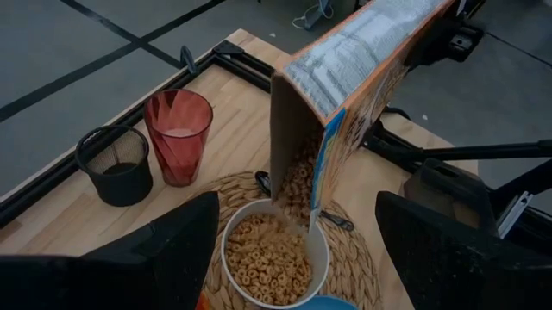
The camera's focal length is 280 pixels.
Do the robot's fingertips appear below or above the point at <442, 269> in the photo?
above

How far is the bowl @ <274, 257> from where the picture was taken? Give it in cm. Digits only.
39.5

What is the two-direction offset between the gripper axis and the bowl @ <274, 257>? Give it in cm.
left 1.5, then down 21.3

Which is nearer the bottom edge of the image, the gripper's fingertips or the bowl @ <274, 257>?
the bowl @ <274, 257>

